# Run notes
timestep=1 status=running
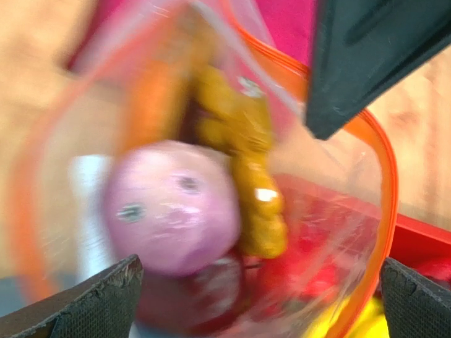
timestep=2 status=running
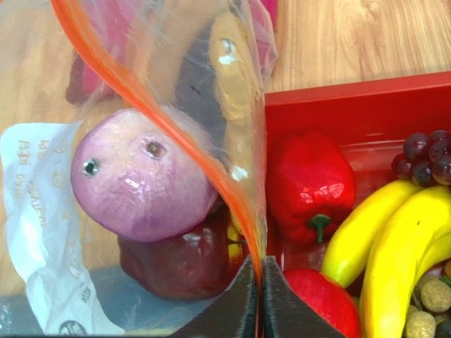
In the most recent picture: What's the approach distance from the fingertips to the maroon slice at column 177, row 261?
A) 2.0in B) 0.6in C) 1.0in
A)
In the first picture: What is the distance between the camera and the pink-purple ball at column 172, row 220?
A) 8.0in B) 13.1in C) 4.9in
A)
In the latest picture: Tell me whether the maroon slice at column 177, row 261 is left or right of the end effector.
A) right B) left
B)
